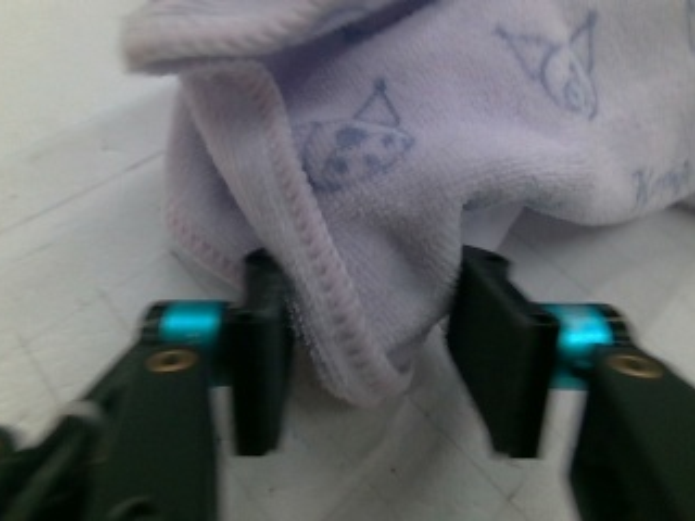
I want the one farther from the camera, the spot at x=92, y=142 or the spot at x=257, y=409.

The spot at x=92, y=142 is farther.

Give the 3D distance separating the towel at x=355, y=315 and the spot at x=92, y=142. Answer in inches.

Estimated: 4.2 inches.

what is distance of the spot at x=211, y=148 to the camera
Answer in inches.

Looks like 3.3 inches.

